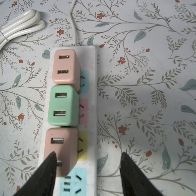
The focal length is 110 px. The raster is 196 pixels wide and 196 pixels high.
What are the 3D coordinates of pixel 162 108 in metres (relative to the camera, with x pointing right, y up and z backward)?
(0.102, -0.015, -0.187)

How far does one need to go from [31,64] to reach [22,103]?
74 millimetres

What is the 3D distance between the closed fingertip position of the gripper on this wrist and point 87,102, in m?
0.076

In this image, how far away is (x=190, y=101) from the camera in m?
0.189

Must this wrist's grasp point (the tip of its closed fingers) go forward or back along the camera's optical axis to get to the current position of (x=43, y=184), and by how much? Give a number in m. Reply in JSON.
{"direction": "back", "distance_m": 0.027}

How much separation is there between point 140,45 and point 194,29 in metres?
0.103

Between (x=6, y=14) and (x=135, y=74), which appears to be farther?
(x=6, y=14)

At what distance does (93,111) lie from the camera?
0.509ft

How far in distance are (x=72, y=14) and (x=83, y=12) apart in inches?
0.93

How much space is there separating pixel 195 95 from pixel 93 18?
0.745ft

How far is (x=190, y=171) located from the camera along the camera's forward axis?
16.7 centimetres

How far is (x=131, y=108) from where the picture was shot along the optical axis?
18.6 cm

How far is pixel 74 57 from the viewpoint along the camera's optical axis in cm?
12.4

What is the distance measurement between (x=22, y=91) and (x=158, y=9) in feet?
1.006

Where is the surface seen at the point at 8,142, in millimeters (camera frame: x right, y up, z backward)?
(-150, -70, -174)

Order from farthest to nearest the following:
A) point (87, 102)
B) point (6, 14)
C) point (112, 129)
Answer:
point (6, 14) → point (112, 129) → point (87, 102)

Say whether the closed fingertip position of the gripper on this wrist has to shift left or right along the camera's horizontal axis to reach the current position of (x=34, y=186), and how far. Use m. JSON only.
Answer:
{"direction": "left", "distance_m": 0.026}

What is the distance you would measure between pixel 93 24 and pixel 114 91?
0.141m

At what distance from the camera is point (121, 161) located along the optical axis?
0.309 ft

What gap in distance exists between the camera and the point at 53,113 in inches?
4.30

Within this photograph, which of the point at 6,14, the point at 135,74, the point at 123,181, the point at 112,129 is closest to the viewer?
the point at 123,181

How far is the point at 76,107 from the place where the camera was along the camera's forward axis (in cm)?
13.2

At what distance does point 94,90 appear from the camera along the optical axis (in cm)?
16.2

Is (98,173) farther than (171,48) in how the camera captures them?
No

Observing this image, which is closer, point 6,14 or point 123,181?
point 123,181

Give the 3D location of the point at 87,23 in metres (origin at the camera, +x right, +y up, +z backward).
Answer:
(-0.021, 0.146, -0.225)

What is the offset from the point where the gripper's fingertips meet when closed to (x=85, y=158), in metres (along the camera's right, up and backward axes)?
(-0.007, -0.024, -0.047)
